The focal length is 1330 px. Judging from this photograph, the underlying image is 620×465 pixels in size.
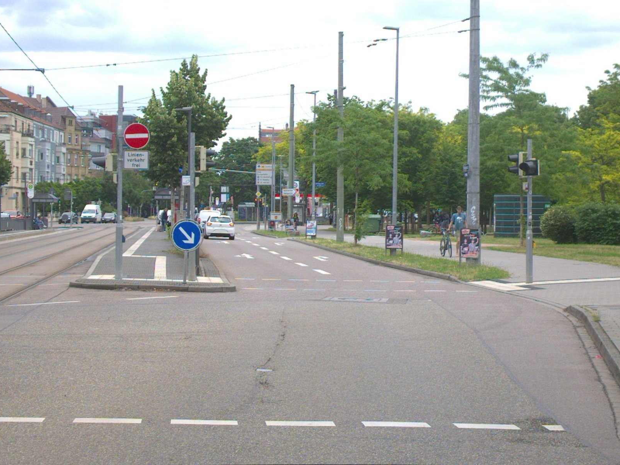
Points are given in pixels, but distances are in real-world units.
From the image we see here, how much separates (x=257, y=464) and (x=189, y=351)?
7.02 meters

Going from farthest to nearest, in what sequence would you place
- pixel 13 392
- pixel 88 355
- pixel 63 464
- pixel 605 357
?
pixel 605 357, pixel 88 355, pixel 13 392, pixel 63 464

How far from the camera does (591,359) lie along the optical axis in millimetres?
15294

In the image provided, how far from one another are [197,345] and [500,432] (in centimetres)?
653

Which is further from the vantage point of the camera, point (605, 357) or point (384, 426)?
point (605, 357)

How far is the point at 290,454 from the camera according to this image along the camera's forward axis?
857 cm

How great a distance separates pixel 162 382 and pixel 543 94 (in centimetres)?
4907

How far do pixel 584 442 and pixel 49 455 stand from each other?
378cm

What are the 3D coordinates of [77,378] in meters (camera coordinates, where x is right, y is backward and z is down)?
(-2.16, -12.37, 1.35)

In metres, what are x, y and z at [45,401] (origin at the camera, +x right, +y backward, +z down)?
(-2.15, -10.83, 1.37)

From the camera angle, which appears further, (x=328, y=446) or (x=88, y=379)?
(x=88, y=379)

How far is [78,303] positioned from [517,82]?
39.7 m

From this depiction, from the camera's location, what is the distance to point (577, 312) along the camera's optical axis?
23.3 metres

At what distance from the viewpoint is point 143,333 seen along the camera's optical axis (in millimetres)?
17347

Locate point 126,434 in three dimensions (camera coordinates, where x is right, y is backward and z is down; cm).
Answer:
(-128, -925, 140)

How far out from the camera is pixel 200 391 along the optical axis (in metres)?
11.8

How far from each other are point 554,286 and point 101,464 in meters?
23.7

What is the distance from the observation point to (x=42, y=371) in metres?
12.8

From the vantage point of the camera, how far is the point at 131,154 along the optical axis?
102ft

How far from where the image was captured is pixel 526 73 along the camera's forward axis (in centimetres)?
5674

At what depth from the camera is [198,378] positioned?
498 inches

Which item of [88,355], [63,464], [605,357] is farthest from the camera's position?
[605,357]

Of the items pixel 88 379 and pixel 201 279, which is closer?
pixel 88 379
